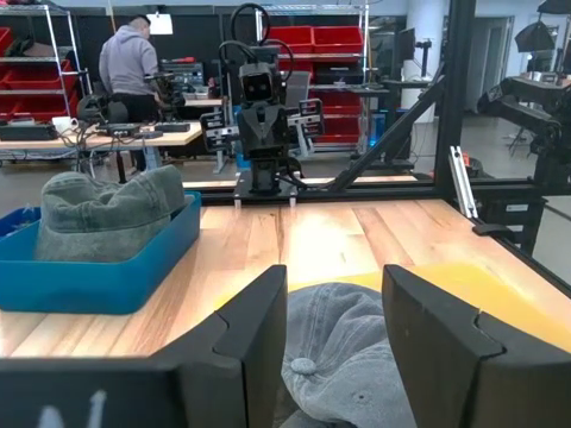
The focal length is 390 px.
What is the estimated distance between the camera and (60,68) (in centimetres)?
440.5

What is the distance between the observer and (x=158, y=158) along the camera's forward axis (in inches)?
90.29

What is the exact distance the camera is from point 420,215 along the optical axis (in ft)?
2.28

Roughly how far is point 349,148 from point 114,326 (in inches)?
170.86

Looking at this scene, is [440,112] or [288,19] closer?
[440,112]

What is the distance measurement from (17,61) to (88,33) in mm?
809

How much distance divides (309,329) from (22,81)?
5219 mm

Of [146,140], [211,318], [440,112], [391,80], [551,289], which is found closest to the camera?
[211,318]

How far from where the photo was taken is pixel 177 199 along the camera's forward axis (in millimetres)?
557

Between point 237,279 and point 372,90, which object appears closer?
point 237,279

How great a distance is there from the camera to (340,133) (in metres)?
4.53

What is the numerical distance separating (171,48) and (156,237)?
4806mm

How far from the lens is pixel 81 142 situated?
202.7 centimetres

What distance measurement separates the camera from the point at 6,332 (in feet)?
1.34

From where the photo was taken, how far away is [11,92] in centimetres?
430.0

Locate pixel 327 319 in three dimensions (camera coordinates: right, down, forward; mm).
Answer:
(32, 78, 285)

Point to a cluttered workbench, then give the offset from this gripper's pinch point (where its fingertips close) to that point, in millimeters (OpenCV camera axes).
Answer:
(49,144), offset (-1235, -380, 1927)

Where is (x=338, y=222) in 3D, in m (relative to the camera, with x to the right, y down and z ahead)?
(0.093, 0.016, 0.671)
